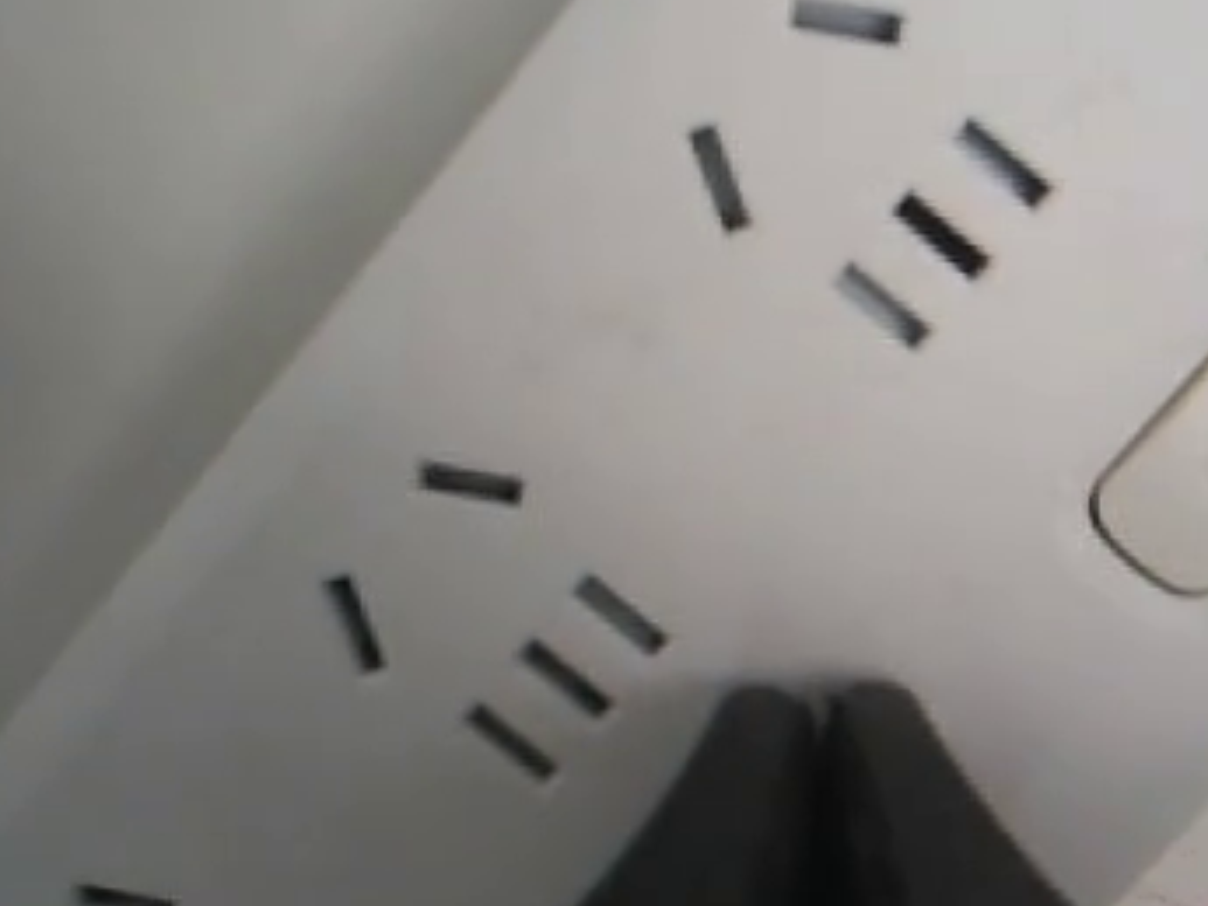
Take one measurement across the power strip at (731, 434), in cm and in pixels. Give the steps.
Physical span ≈ 6.4 cm
Edges: (450, 169), (1164, 844)
Span in the image = √((1164 - 450)² + (844 - 169)²) = 983 px
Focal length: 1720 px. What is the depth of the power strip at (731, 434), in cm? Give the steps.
Distance = focal length × physical span / span in the image = 1720 × 6.4 / 983 = 11.2 cm
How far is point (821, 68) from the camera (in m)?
0.107
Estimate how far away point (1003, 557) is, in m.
0.112
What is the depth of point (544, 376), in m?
0.112
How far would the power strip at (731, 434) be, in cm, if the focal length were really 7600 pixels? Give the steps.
Distance = focal length × physical span / span in the image = 7600 × 6.4 / 983 = 49.5 cm
